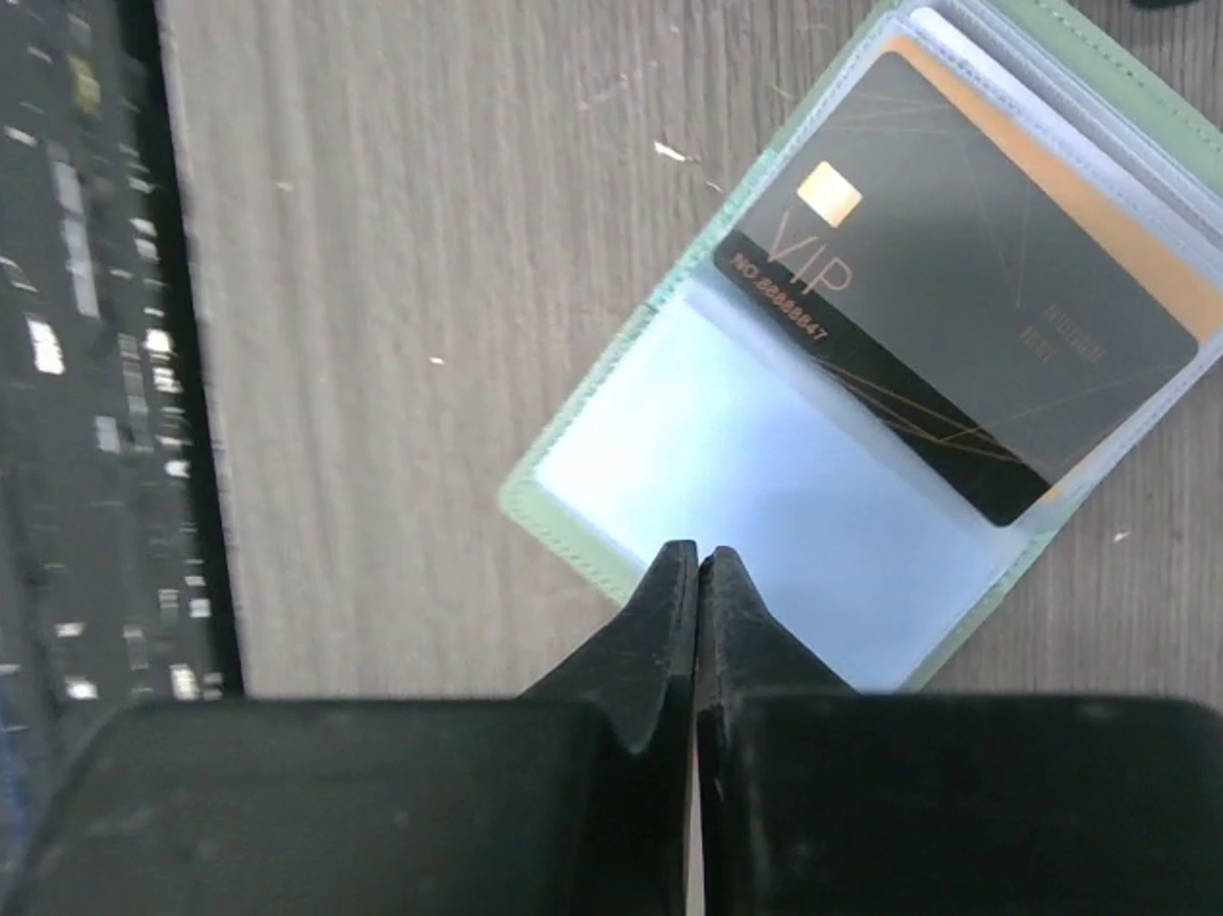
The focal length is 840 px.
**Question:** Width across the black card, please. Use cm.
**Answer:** 8.7 cm.

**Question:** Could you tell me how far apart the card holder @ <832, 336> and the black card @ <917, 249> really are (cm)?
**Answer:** 2.5 cm.

